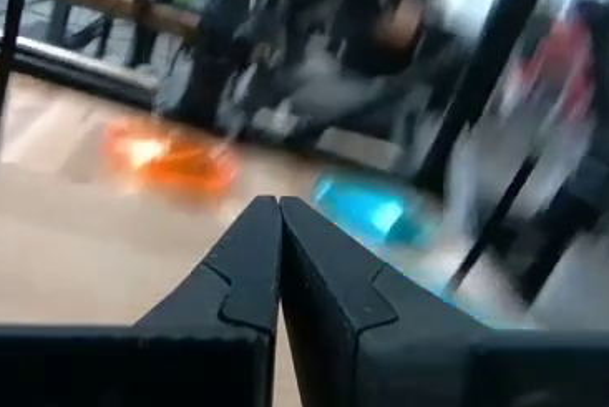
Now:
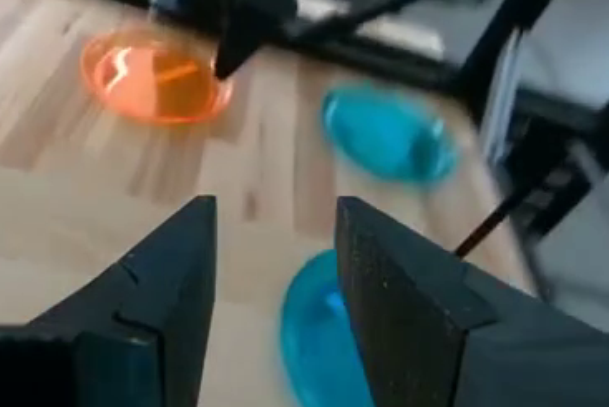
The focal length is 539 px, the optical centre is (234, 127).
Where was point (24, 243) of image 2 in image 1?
[101, 229]
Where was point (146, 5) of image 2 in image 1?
[150, 107]
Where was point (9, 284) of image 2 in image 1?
[96, 254]
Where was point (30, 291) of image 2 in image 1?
[116, 260]
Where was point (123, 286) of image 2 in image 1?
on the gripper
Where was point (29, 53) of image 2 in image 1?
[56, 131]
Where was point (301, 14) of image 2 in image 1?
[281, 122]
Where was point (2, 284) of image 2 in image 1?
[90, 253]
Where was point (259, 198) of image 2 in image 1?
hidden
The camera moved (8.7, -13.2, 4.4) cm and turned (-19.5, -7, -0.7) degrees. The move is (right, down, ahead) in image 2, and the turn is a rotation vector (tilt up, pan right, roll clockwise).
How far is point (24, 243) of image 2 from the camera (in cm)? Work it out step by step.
Match in image 1: (101, 229)
Lens distortion: small
With the camera's turn undone = (101, 229) rotated by (19.5, 7, 0.7) degrees = (170, 42)
Parallax in y = 42 − 243 = -201 px
Pixels from centre = 42 − 127 = -85 px
Depth = (focal length × move down − pixels from centre × move ahead) ÷ parallax = (539 × (-13.2) − (-85) × 4.4) ÷ (-201) = (-7114.8 − (-374)) ÷ (-201) = -6740.8 ÷ (-201) = 33.5 cm
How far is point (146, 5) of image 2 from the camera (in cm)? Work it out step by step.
Match in image 1: (150, 107)
Lens distortion: small
With the camera's turn undone = (150, 107) rotated by (19.5, 7, 0.7) degrees = (215, -86)
Parallax in y = -86 − 5 = -91 px
Pixels from centre = -86 − 127 = -213 px
Depth = (focal length × move down − pixels from centre × move ahead) ÷ parallax = (539 × (-13.2) − (-213) × 4.4) ÷ (-91) = (-7114.8 − (-937.2)) ÷ (-91) = -6177.6 ÷ (-91) = 67.9 cm
